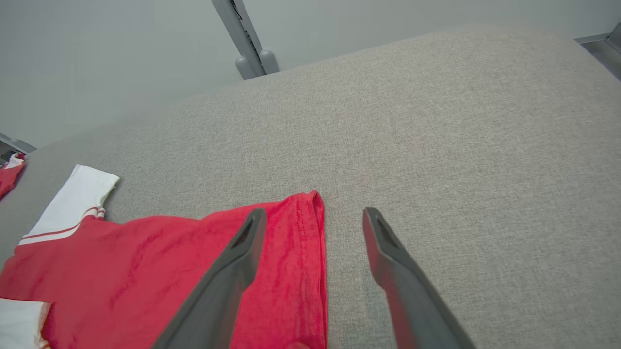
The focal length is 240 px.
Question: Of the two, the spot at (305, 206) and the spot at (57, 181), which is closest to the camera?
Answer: spot at (305, 206)

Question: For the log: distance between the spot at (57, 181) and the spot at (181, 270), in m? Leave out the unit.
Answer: 0.320

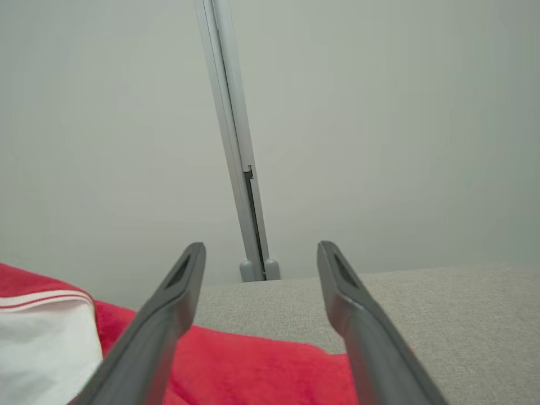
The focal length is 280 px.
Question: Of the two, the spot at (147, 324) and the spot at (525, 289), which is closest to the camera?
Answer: spot at (147, 324)

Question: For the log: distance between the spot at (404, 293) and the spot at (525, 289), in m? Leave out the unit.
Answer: 0.138

